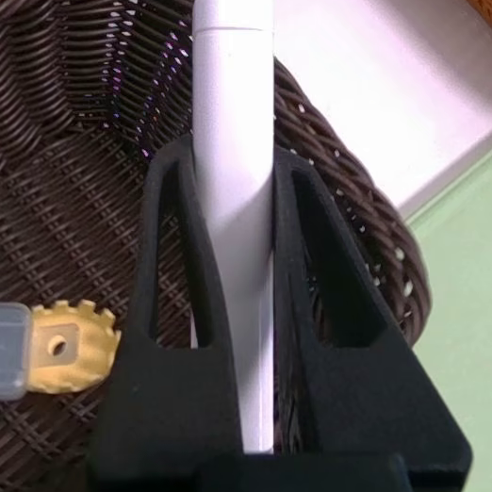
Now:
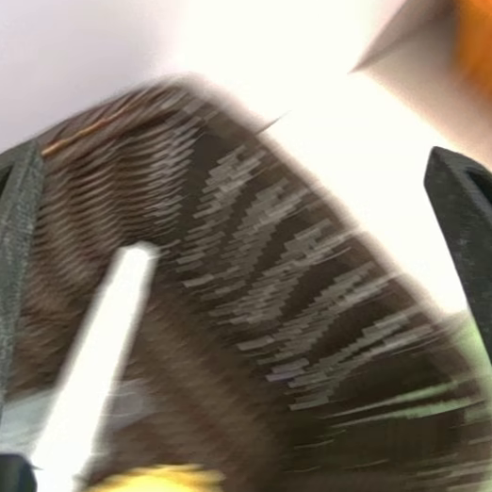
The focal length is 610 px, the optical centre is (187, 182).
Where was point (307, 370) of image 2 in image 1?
hidden
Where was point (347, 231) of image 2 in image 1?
[296, 109]
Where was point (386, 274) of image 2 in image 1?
[331, 156]
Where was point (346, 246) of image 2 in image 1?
[293, 124]
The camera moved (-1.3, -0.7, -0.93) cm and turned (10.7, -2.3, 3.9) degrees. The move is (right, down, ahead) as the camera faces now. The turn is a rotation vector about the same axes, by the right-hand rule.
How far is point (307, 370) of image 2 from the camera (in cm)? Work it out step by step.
Same point in image 1: hidden, so can't triangulate
Depth: about 27.3 cm
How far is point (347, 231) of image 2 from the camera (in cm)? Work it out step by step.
Same point in image 1: (296, 109)
Lens distortion: small
Without the rotation = (296, 109) rotated by (-10.7, 2.3, -3.9) degrees = (319, 215)
Disparity in x = 319 - 347 = -28 px
Pixels from centre = 319 - 187 = 132 px
Depth = (focal length * move right - pixels from centre * move ahead) / disparity = (610 * (-1.3) - 132 * (-0.93)) / (-28) = (-793 - (-122.76)) / (-28) = -670.24 / (-28) = 23.9 cm
